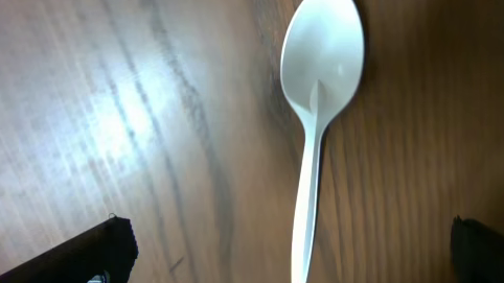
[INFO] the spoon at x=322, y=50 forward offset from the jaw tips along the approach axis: 3.2 in
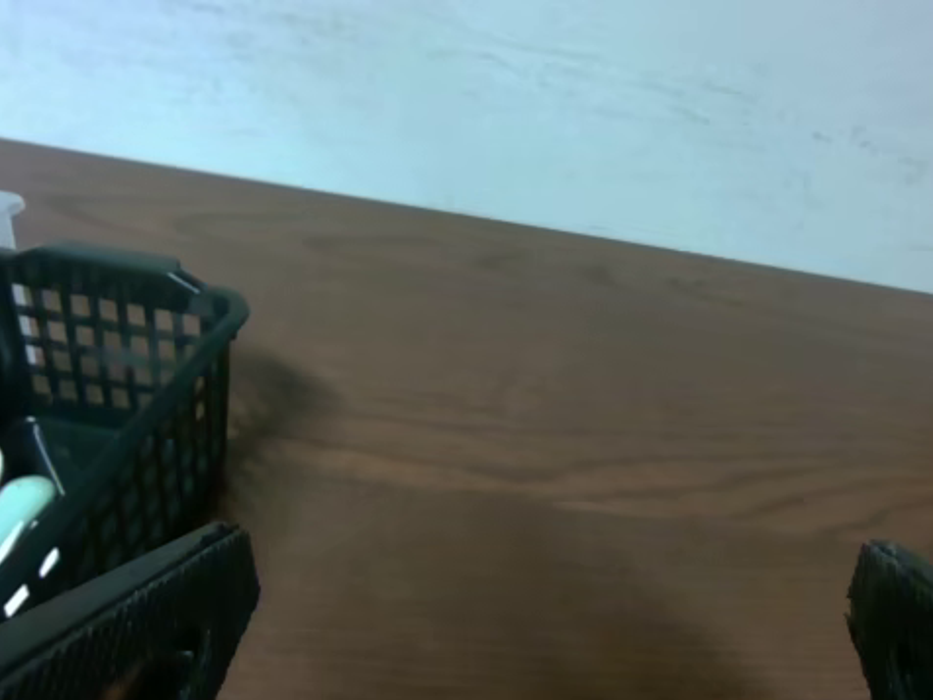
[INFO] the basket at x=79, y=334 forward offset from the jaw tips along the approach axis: 7.4 in
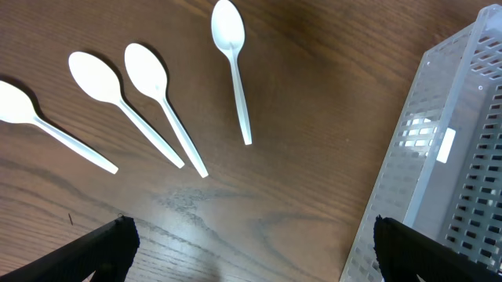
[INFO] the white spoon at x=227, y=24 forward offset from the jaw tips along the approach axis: 10.0 in
